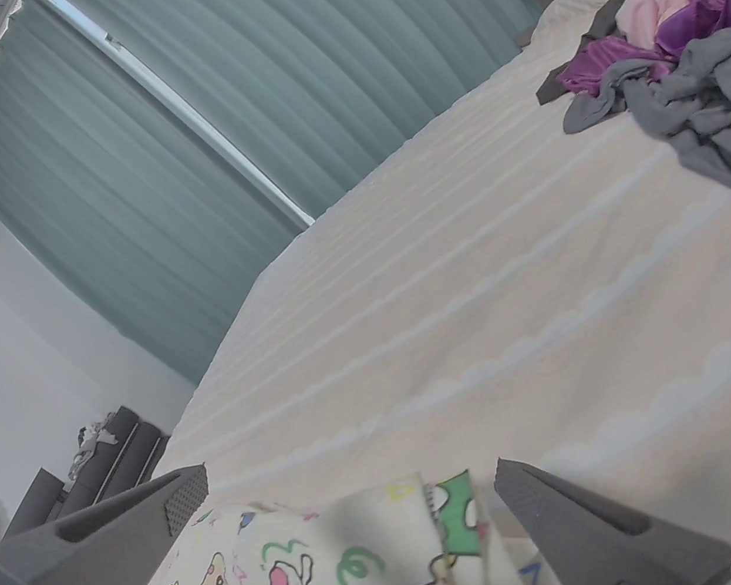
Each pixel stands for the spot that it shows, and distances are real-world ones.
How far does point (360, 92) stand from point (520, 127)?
1142mm

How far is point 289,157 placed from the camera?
1.42m

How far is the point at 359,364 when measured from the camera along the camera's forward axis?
0.28 metres

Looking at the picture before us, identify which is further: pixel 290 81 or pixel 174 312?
pixel 174 312

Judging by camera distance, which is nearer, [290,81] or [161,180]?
[290,81]

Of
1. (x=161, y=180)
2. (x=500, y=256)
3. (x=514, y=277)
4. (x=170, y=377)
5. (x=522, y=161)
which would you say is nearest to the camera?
(x=514, y=277)

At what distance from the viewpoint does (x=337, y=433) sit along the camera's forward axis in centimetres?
22.9

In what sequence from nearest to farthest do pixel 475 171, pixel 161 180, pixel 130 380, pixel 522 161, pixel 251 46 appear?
pixel 522 161 → pixel 475 171 → pixel 251 46 → pixel 161 180 → pixel 130 380

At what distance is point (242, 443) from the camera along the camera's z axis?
326mm

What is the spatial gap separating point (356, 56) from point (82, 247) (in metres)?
1.98

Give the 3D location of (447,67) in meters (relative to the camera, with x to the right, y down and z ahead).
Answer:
(0.400, -1.066, 1.252)

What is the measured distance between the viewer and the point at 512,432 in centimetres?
13.8

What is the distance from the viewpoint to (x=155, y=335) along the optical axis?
6.157 ft

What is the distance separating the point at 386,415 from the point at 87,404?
235.6 cm

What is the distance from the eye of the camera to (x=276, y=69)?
1.21m

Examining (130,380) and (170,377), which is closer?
(130,380)

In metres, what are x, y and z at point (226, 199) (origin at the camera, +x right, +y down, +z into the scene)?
(-0.729, -0.506, 1.495)

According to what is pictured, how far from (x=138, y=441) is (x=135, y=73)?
210.7 cm

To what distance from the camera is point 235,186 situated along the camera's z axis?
1.47 meters

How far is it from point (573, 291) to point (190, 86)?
1723 millimetres

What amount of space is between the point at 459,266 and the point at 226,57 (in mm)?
1565

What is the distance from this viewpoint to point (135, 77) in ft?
3.58

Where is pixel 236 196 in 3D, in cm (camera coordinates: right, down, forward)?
(-67.3, -51.6, 149.2)
